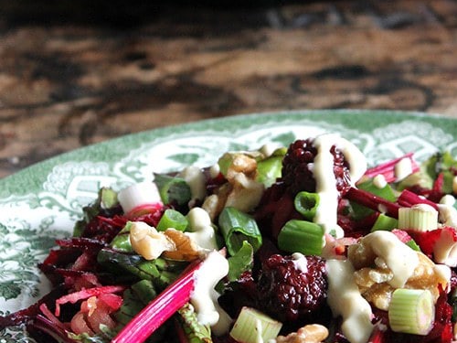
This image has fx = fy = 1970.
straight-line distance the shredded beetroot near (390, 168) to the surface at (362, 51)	22.0 centimeters
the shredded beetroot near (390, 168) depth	71.2 centimeters
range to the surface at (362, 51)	92.7 centimeters
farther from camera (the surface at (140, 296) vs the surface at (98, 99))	The surface at (98, 99)
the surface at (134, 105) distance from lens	87.6 centimeters
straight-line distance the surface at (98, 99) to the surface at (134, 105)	1.9 centimeters
